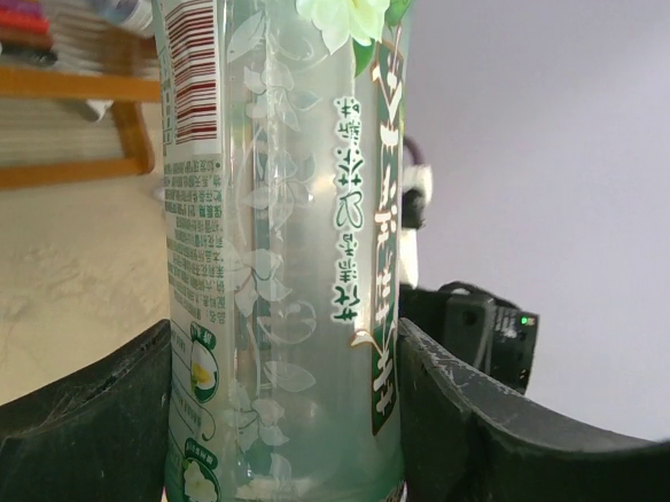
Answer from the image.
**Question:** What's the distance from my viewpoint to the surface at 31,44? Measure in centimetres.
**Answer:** 35.3 centimetres

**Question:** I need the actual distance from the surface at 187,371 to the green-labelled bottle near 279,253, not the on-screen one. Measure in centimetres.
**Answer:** 3.5 centimetres

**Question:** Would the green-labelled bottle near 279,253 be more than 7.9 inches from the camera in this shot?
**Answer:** No

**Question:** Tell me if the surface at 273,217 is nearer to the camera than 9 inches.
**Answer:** Yes

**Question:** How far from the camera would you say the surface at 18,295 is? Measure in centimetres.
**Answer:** 47.1 centimetres

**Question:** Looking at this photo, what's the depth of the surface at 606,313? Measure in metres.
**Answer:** 0.696 metres

